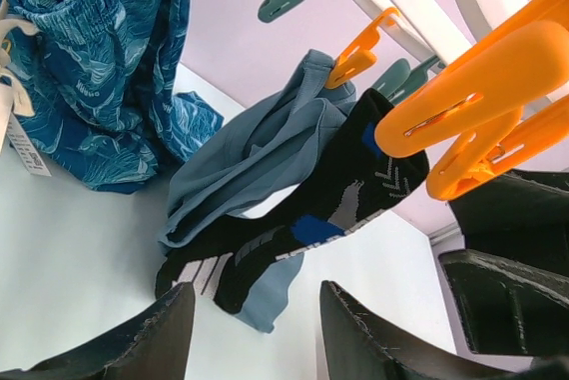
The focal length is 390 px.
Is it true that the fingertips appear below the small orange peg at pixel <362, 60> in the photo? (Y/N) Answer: Y
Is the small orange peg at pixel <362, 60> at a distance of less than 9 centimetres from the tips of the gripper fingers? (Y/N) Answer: N
